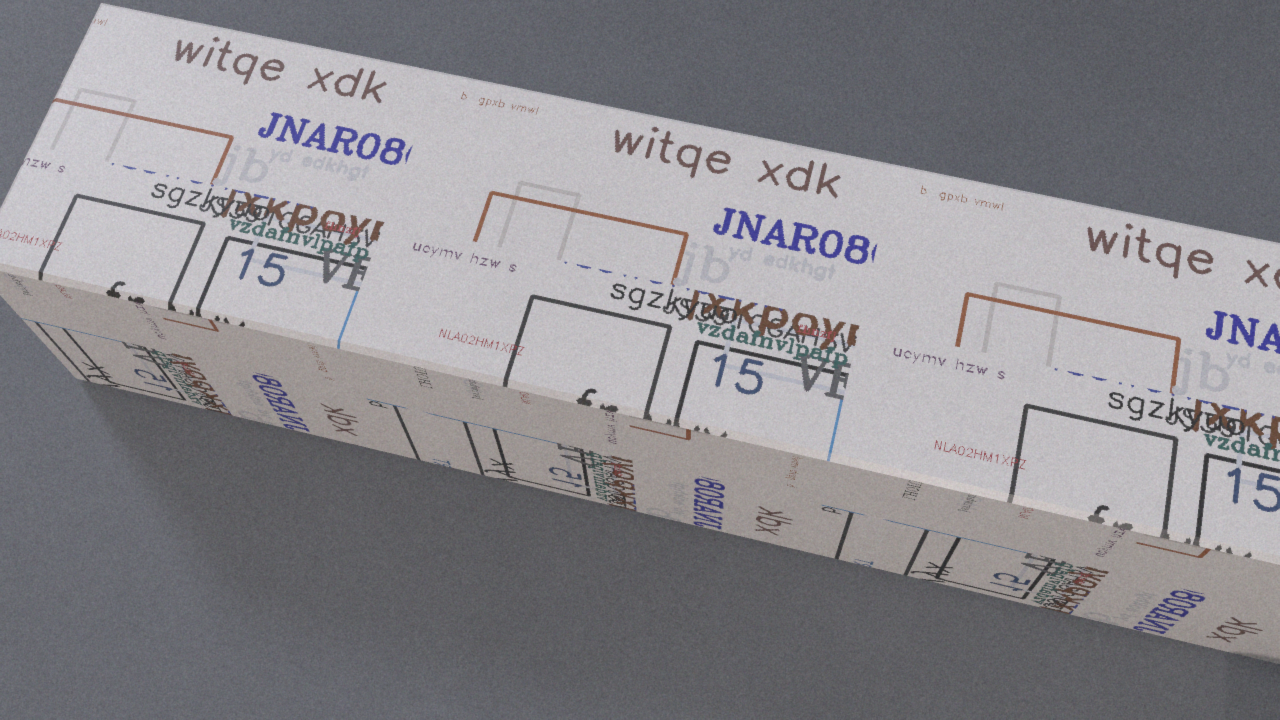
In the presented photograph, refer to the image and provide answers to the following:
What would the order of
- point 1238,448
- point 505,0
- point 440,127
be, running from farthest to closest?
point 505,0 > point 440,127 > point 1238,448

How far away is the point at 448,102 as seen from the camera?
0.669 feet

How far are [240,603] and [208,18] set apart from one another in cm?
10.4

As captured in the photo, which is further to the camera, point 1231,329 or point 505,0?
point 505,0

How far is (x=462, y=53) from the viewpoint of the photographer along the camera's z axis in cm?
25.4

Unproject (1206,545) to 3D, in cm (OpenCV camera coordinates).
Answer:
(6.6, 2.2, 17.7)

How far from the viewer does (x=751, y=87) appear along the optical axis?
0.250 metres

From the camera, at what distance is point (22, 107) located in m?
0.251

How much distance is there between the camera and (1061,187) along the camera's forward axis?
0.789 ft

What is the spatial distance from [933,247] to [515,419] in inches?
2.29

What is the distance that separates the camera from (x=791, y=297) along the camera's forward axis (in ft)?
0.626

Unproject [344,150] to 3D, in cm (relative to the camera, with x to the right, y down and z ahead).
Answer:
(-3.9, -2.8, 20.1)

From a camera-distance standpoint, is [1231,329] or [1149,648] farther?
[1149,648]

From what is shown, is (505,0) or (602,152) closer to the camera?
(602,152)

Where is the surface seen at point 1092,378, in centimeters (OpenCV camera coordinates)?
(5.5, 0.2, 18.5)

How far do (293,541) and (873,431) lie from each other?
8.8 cm

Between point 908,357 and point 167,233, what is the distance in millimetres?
96

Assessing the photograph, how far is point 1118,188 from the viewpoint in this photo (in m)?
0.240

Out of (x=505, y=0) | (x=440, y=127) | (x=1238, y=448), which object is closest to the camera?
(x=1238, y=448)

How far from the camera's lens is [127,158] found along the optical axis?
201 millimetres

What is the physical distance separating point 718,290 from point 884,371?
0.023 metres

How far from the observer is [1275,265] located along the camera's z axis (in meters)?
0.191

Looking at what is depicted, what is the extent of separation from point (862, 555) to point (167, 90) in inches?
4.53
